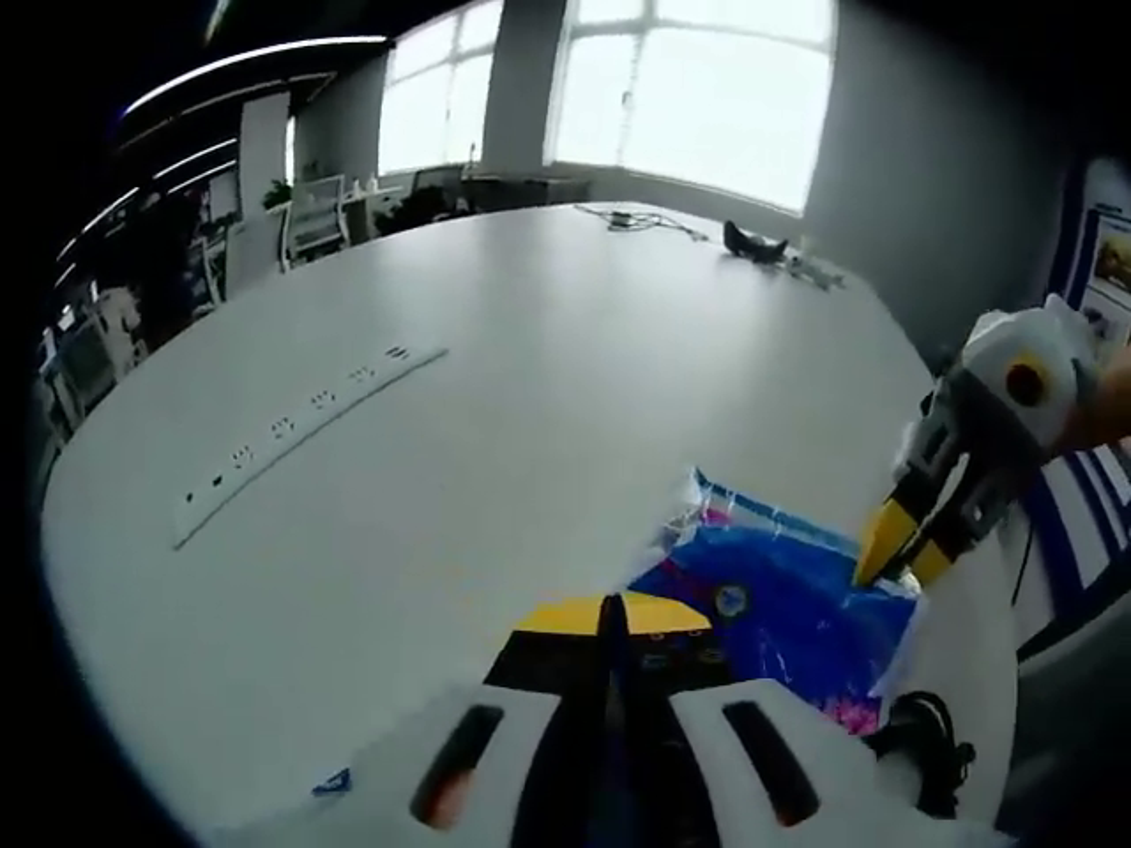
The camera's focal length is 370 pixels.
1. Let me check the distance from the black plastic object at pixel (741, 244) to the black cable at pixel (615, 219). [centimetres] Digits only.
36
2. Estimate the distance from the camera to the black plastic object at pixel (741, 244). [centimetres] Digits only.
83
